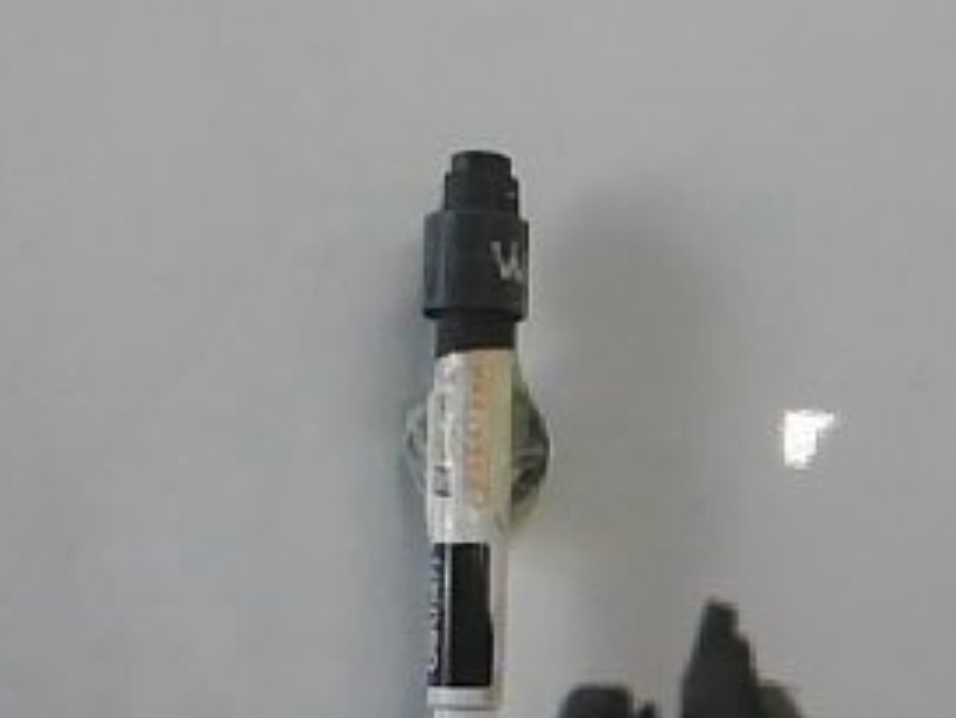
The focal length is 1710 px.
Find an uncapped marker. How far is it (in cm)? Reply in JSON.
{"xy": [463, 516], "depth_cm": 33.8}
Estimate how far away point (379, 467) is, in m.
0.367
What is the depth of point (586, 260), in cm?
37.3
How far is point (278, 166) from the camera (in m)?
0.375
